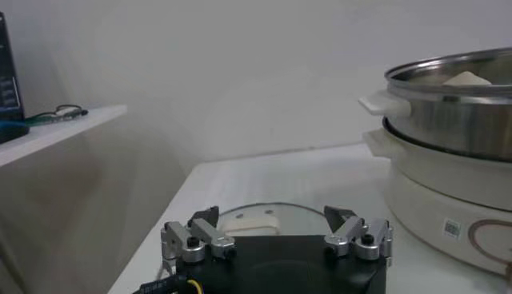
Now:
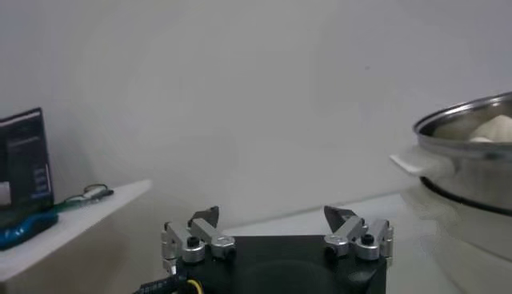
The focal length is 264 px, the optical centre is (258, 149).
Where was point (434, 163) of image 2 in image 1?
[395, 104]
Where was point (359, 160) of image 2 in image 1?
[334, 108]
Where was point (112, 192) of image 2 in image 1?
[86, 112]
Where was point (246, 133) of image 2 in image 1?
[227, 69]
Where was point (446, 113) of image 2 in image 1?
[418, 66]
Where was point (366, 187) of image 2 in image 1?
[336, 135]
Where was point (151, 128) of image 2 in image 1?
[129, 52]
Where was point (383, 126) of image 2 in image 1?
[362, 78]
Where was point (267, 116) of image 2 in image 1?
[251, 53]
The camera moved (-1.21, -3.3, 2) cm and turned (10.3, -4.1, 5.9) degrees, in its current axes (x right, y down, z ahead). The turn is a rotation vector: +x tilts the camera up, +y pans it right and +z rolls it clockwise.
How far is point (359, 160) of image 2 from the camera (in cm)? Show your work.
Same point in image 1: (334, 108)
Lens distortion: small
Without the rotation = (334, 108) rotated by (-10.3, 4.1, -5.9) degrees = (351, 147)
Shift in y = 147 - 160 = -13 px
Pixels from centre = 147 - 149 = -2 px
Depth = (focal length * move down - pixels from centre * move ahead) / shift = (264 * (-3.3) - (-2) * 2) / (-13) = (-871.2 - (-4)) / (-13) = -867.2 / (-13) = 66.7 cm
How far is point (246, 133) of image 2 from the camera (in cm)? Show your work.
Same point in image 1: (227, 69)
Lens distortion: small
Without the rotation = (227, 69) rotated by (-10.3, 4.1, -5.9) degrees = (241, 121)
Shift in y = 121 - 133 = -12 px
Pixels from centre = 121 - 149 = -28 px
Depth = (focal length * move down - pixels from centre * move ahead) / shift = (264 * (-3.3) - (-28) * 2) / (-12) = (-871.2 - (-56)) / (-12) = -815.2 / (-12) = 67.9 cm
